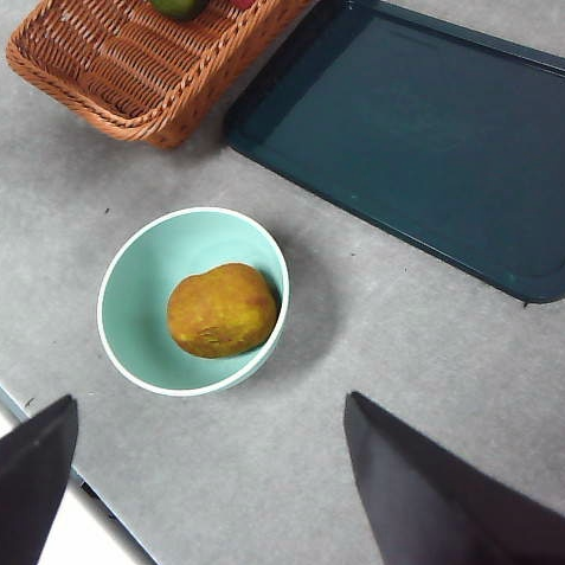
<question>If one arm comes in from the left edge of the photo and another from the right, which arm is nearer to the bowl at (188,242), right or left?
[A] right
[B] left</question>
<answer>B</answer>
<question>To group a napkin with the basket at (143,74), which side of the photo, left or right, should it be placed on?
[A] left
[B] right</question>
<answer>A</answer>
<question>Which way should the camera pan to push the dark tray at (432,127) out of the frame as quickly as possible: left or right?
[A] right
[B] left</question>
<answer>B</answer>
